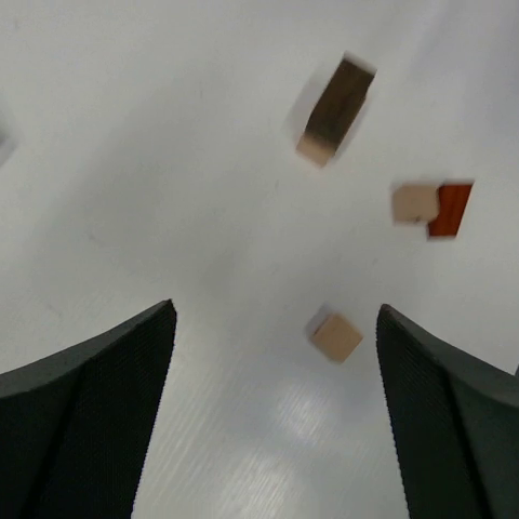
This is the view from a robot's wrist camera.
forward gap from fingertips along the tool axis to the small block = 9.2 centimetres
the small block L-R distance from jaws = Right: 4.1 centimetres
